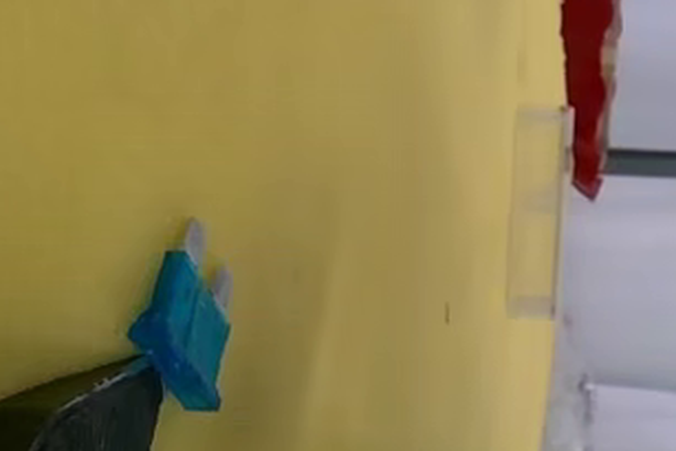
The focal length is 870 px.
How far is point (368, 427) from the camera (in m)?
0.21
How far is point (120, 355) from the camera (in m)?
0.10
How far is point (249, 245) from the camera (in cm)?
13.1
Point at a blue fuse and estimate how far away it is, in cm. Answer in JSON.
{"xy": [181, 331], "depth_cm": 10.5}
